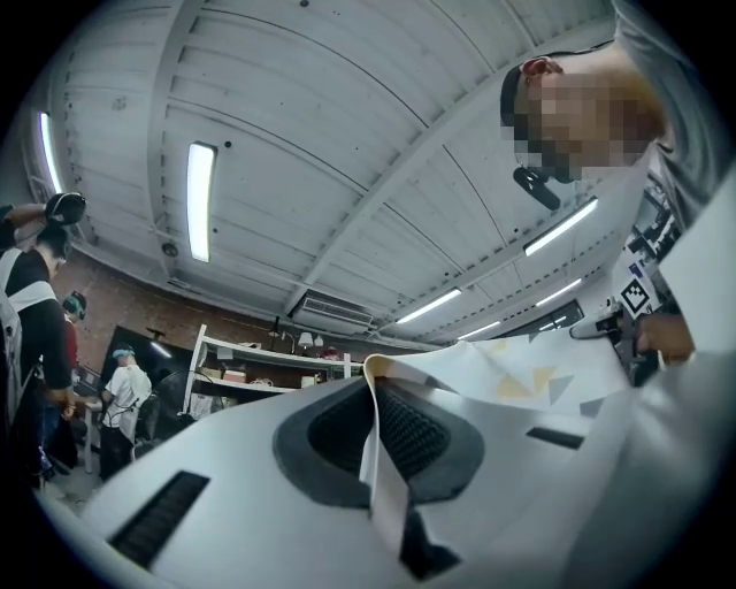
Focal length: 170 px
distance camera the spot at pixel (505, 255)
6.9 feet
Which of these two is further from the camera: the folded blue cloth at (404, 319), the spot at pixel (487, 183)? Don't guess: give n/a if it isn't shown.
n/a
What depth would a depth sensor at the camera report for the white shelf at (270, 374)? Don't guess: give n/a if it isn't shown.
7.4 feet
Distance from camera: which is greater, the spot at pixel (428, 238) or the spot at pixel (359, 367)?
The spot at pixel (359, 367)
